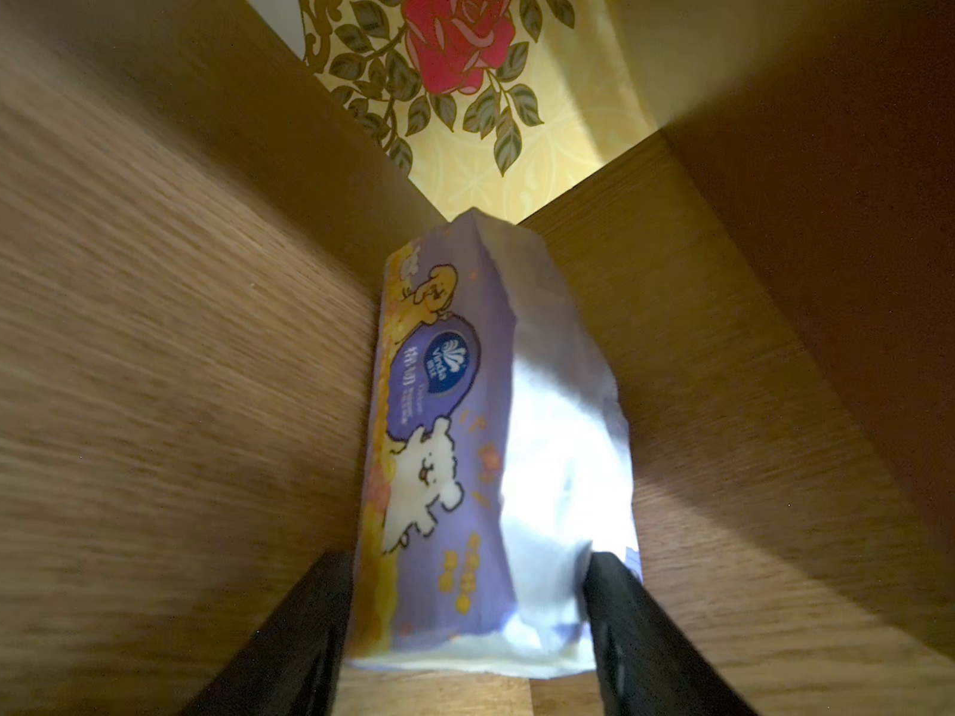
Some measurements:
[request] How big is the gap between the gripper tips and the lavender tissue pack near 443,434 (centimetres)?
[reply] Roughly 3 centimetres.
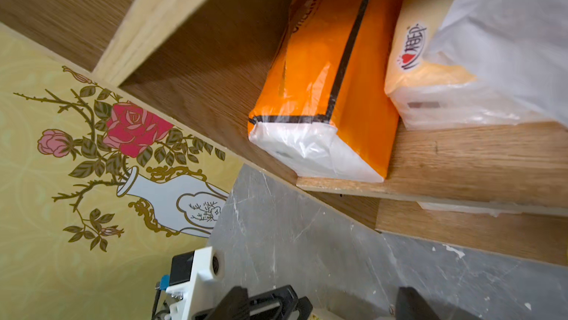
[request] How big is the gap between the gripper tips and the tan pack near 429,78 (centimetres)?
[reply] Roughly 11 centimetres.
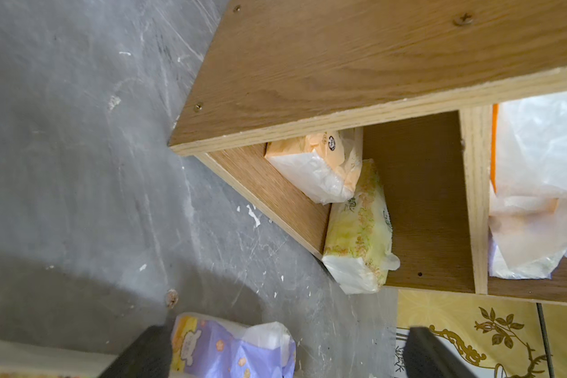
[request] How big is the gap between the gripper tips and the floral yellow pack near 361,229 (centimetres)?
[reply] Roughly 23 centimetres.
